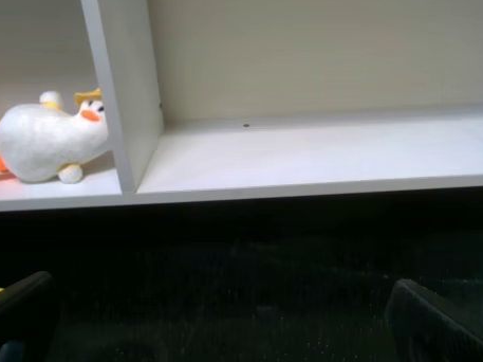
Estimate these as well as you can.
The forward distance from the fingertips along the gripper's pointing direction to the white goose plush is 21.7 cm.
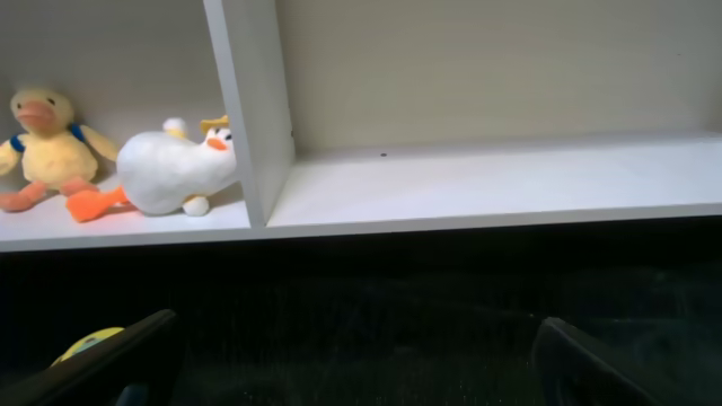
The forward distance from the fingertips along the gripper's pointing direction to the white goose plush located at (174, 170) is 21.8 cm.
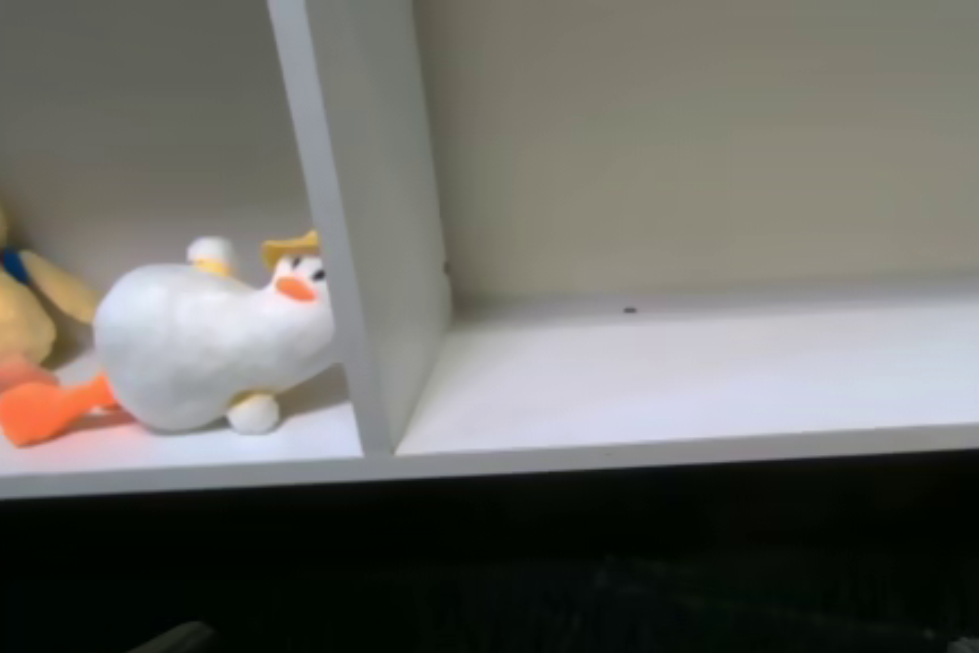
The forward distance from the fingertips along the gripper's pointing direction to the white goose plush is 21.8 cm.
